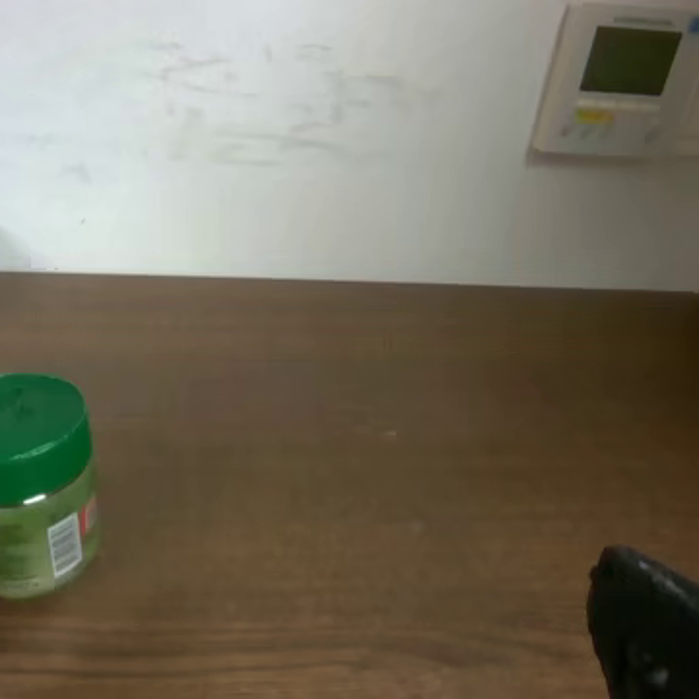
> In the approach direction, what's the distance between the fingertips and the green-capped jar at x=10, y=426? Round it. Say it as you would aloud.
sixteen centimetres
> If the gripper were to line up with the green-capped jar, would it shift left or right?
left
